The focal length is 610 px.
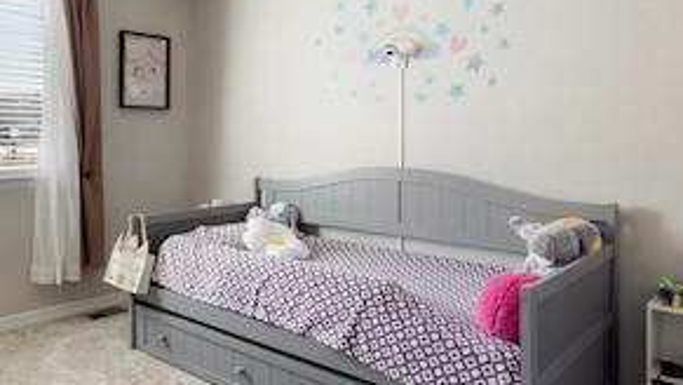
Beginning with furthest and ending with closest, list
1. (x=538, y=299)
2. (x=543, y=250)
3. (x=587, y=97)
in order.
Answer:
(x=587, y=97) > (x=543, y=250) > (x=538, y=299)

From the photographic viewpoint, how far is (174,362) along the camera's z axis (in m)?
3.03

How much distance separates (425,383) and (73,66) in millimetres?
2611

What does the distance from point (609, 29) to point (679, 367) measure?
1365 mm

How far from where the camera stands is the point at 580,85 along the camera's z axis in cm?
300

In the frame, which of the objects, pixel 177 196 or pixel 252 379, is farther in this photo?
pixel 177 196

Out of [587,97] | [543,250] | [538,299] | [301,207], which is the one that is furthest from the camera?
[301,207]

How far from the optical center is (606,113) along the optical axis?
2.95 metres

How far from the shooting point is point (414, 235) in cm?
342

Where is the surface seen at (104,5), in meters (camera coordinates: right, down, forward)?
(-1.55, -1.23, 3.69)

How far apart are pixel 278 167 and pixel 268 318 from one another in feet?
4.98

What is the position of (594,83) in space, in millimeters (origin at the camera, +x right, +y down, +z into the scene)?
(1046, -490, 2969)

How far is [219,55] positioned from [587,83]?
2.31 metres

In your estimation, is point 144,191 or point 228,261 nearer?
point 228,261

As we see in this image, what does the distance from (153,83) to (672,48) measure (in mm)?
2872

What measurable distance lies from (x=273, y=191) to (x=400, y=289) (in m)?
1.68

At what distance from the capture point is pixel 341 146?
3699mm

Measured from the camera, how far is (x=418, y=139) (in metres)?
3.42

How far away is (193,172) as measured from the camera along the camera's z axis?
14.5ft

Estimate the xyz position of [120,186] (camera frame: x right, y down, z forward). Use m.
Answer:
(-1.50, -0.03, 3.93)

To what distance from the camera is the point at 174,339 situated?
3021mm

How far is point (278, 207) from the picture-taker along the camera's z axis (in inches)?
146
